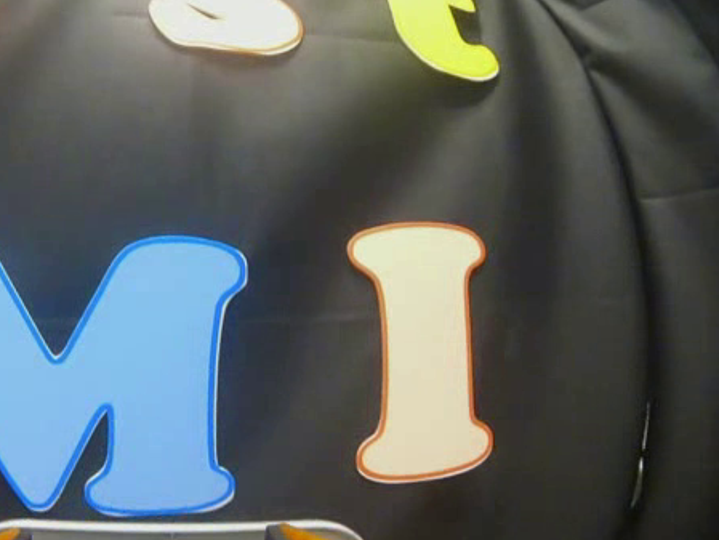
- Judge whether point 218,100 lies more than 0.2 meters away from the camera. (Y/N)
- Y.
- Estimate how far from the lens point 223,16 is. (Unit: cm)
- Around 51.9 centimeters.
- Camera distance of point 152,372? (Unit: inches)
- Its depth is about 15.4 inches.
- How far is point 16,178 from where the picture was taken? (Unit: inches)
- The depth is 15.0 inches.
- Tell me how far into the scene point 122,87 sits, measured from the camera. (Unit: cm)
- Maybe 44.6 centimeters.
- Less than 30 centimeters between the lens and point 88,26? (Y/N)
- N.
